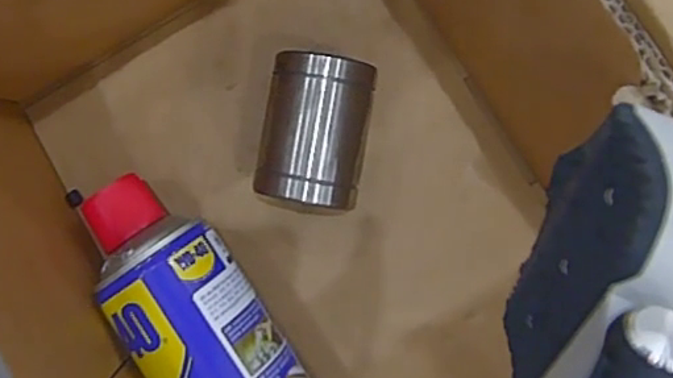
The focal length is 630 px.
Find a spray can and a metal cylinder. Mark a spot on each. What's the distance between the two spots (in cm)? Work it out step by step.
Spray can: at (224, 362), depth ≈ 26.9 cm
Metal cylinder: at (315, 132), depth ≈ 28.9 cm
Difference in the image plane ≈ 10.6 cm
Depth difference = 28.9 − 26.9 = 2.0 cm
Total distance = √(difference in the image plane² + depth difference²) = √(10.6² + 2.0²) = 10.8 cm
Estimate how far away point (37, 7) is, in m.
0.252
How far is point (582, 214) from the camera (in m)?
0.091
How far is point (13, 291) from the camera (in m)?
0.230
